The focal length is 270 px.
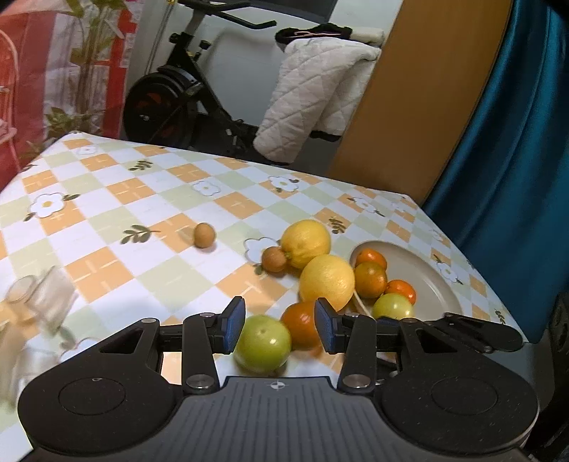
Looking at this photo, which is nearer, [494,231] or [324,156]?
[494,231]

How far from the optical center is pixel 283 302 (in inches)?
10.51

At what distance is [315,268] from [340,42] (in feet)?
2.779

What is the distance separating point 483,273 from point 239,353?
674mm

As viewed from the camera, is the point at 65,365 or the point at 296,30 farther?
the point at 296,30

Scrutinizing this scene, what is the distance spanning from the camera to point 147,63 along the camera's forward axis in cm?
113.0

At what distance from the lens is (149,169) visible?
377mm

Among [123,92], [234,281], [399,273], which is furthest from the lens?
[123,92]

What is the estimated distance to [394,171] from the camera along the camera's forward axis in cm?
71.2

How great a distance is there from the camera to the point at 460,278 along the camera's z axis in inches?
17.15

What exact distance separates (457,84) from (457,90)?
0.019 m

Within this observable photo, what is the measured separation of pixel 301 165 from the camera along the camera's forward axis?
120.7 centimetres

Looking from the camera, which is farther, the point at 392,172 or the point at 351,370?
the point at 392,172

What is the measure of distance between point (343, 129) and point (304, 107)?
16.5 cm

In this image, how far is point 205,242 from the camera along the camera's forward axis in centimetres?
28.0

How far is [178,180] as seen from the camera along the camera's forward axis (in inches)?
14.93

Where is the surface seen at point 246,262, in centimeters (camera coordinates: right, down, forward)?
(-3.5, 2.4, 29.5)

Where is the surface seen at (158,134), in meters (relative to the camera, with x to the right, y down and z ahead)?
(-0.590, -0.521, 1.137)

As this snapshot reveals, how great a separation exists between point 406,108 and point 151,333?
76.1 cm

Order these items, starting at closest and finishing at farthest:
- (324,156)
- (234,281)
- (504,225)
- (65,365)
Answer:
(65,365) < (234,281) < (504,225) < (324,156)

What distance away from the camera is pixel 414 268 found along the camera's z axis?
0.374 m

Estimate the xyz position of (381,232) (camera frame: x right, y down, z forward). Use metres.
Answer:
(0.189, -0.016, 0.463)

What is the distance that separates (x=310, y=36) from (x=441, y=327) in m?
1.024
